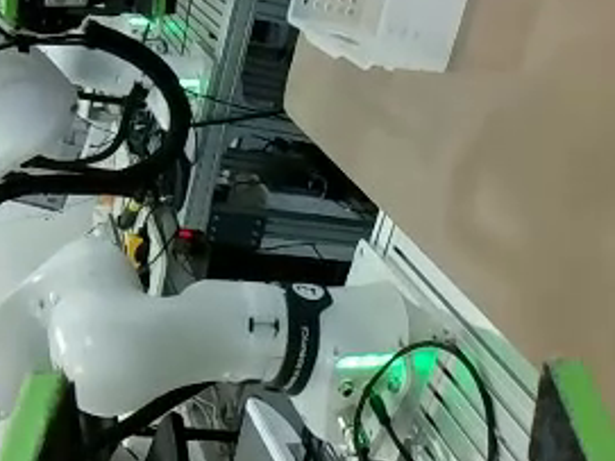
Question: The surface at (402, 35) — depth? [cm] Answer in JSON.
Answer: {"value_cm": 62.5}

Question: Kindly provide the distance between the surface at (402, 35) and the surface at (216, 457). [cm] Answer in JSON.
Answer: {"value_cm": 269.1}

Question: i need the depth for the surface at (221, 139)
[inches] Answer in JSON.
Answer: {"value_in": 76.1}

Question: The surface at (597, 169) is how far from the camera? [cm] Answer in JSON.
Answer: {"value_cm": 48.4}

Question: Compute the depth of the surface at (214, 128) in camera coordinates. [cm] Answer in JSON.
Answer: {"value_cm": 190.6}

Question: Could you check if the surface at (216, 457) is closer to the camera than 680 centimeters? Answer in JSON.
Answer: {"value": true}

